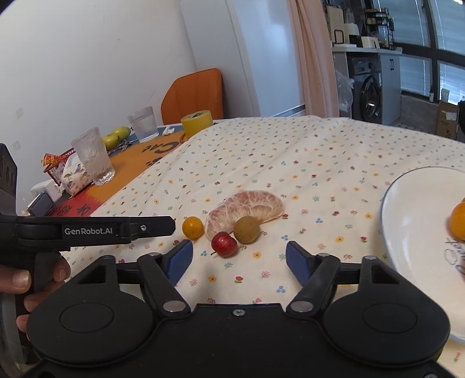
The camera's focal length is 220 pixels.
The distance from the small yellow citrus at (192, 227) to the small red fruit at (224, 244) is 5 centimetres.
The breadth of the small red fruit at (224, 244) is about 3 centimetres.
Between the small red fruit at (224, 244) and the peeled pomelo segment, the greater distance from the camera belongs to the peeled pomelo segment.
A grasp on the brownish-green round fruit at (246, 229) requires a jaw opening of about 3 centimetres.
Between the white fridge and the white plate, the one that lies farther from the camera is the white fridge.
